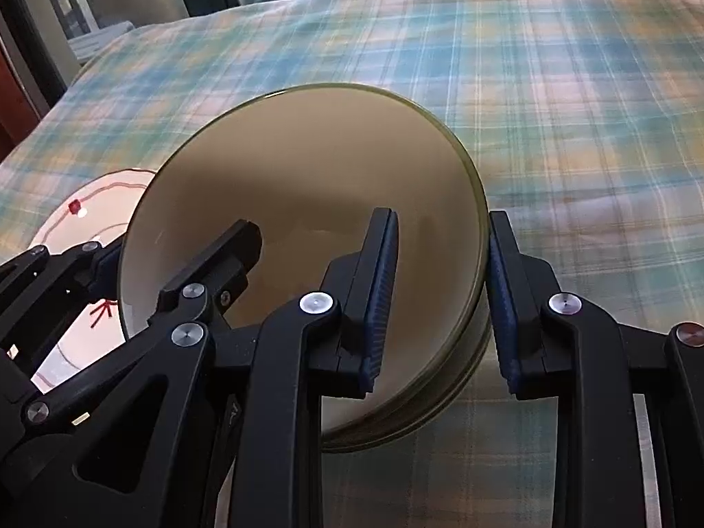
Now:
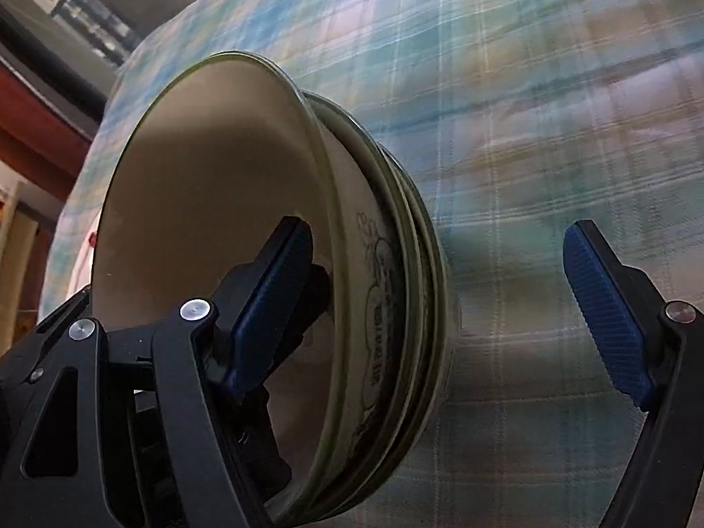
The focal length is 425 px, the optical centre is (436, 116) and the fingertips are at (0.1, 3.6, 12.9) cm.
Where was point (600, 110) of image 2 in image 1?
[558, 218]
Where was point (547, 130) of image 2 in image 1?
[520, 223]
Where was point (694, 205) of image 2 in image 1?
[614, 287]
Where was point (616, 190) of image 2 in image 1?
[563, 271]
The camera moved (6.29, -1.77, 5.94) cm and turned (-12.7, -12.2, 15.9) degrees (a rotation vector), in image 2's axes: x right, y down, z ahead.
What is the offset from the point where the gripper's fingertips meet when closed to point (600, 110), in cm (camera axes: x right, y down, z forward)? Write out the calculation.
Match in image 1: (558, 218)
Lens distortion: small
With the camera's turn undone = (558, 218) rotated by (12.7, 12.2, -15.9) degrees = (672, 75)
Shift in x = 672 - 600 = 72 px
Pixels from centre = 672 - 436 = 236 px
Depth = (focal length * move right - pixels from centre * move ahead) / shift = (425 * 6.29 - 236 * 5.94) / 72 = (2673.25 - 1401.84) / 72 = 1271.41 / 72 = 17.7 cm
Right of the camera ≈ 7.2 cm
Down from the camera ≈ -0.2 cm
From the fingertips = (right, down, depth) - fingertips = (7.2, -0.2, 17.7) - (0.1, 3.6, 12.9) = (7.1, -3.8, 4.8) cm
Is that point where the fingertips would close? no
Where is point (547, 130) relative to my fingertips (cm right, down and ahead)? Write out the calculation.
Match in image 1: (520, 223)
Lens distortion: small
With the camera's turn undone = (520, 223) rotated by (12.7, 12.2, -15.9) degrees = (630, 91)
Shift in x = 630 - 547 = 83 px
Pixels from centre = 630 - 436 = 194 px
Depth = (focal length * move right - pixels from centre * move ahead) / shift = (425 * 6.29 - 194 * 5.94) / 83 = (2673.25 - 1152.36) / 83 = 1520.89 / 83 = 18.3 cm
Right of the camera = (x - centre x) * depth / focal length = (547 - 436) * 18.3 / 425 = 4.8 cm
Down from the camera = (y - centre y) * depth / focal length = (130 - 116) * 18.3 / 425 = 0.6 cm
From the fingertips = (right, down, depth) - fingertips = (4.8, 0.6, 18.3) - (0.1, 3.6, 12.9) = (4.7, -3.0, 5.4) cm
Is that point where the fingertips would close? no
